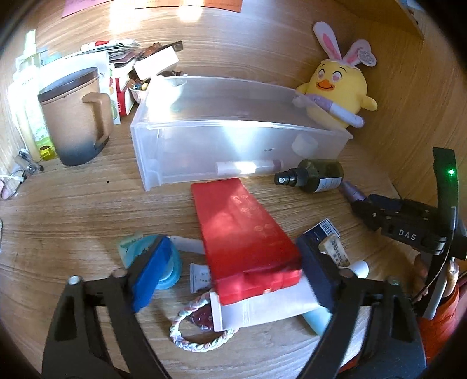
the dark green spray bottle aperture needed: 1.5 in
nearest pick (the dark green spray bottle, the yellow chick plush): the dark green spray bottle
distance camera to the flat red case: 4.6 in
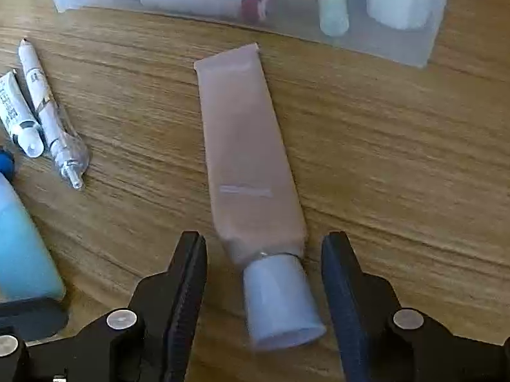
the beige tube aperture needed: 1.2 in
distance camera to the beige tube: 5.7 in
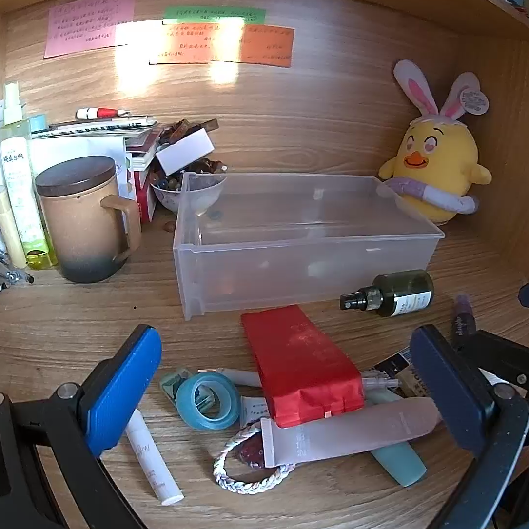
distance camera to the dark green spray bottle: 10.0 in
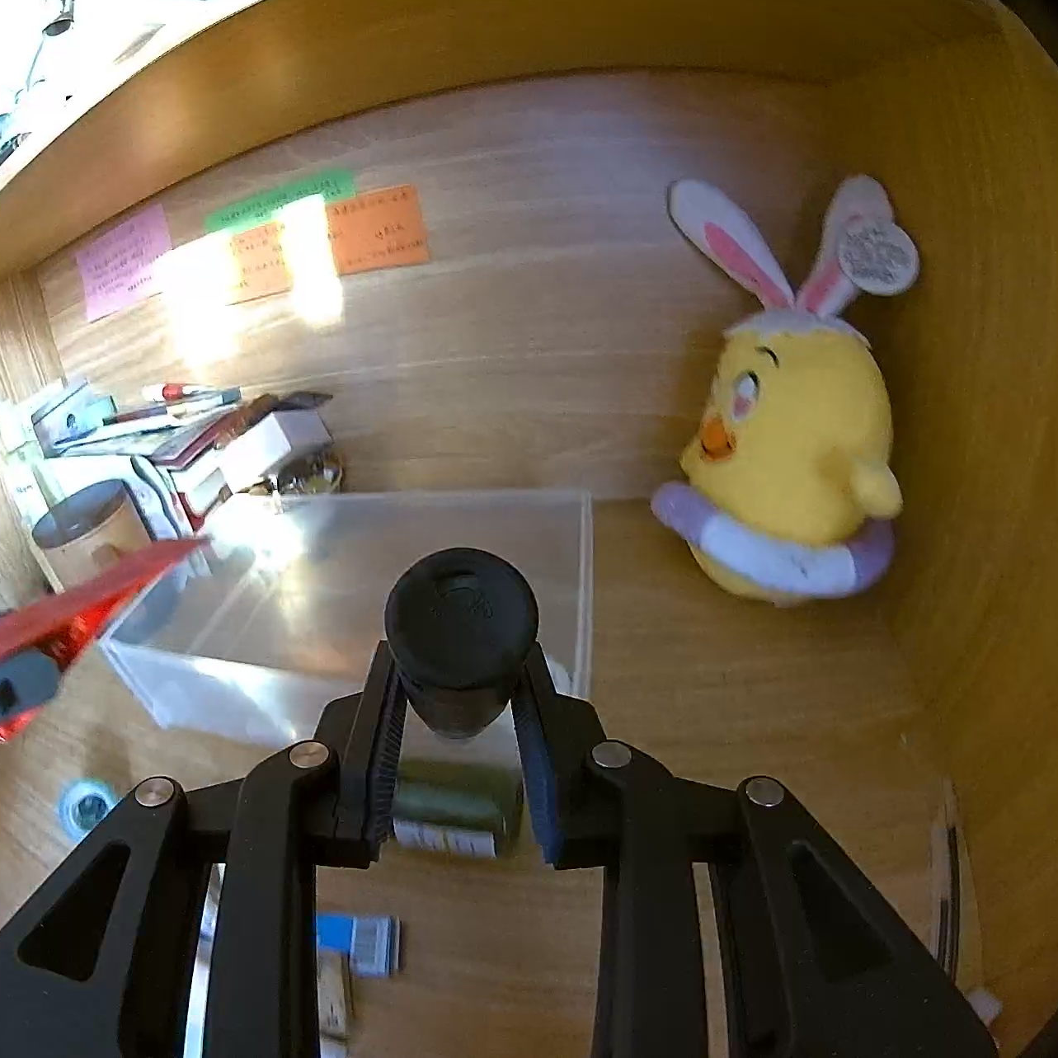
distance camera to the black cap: 3.4 in
